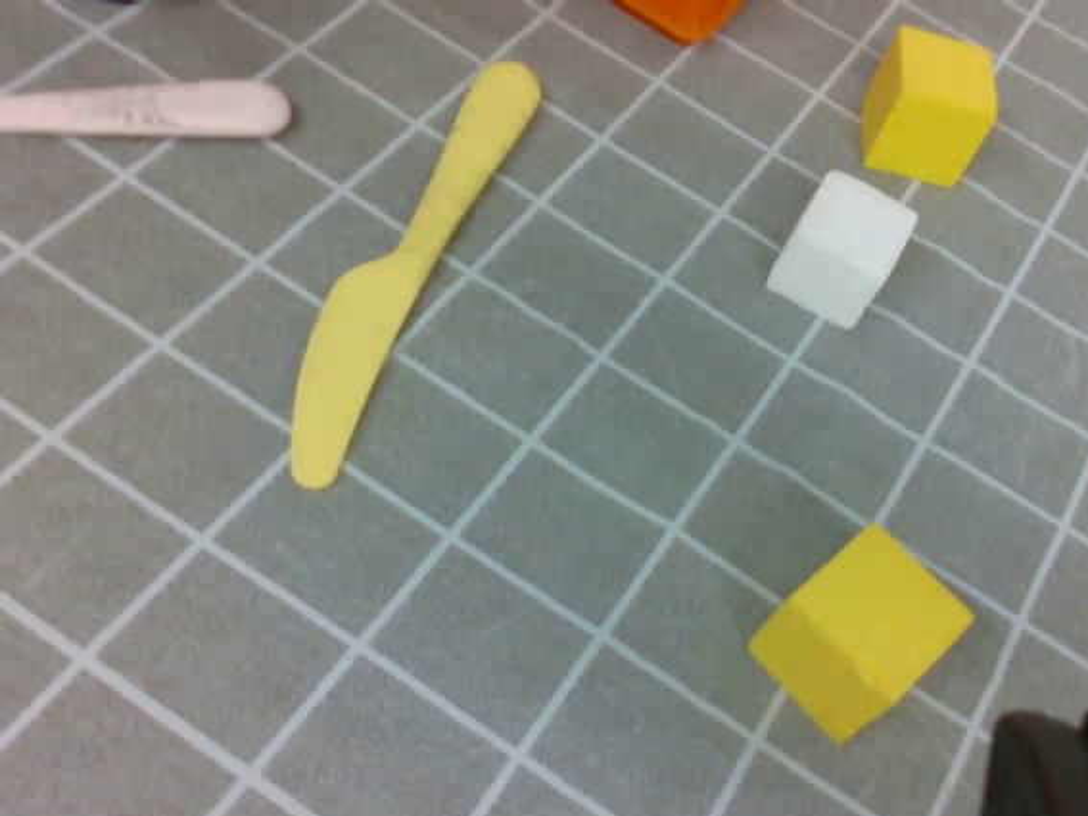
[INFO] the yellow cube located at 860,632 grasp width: 5 centimetres
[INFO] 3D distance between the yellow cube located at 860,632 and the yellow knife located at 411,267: 17 centimetres
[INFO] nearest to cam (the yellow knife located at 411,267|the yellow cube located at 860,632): the yellow cube
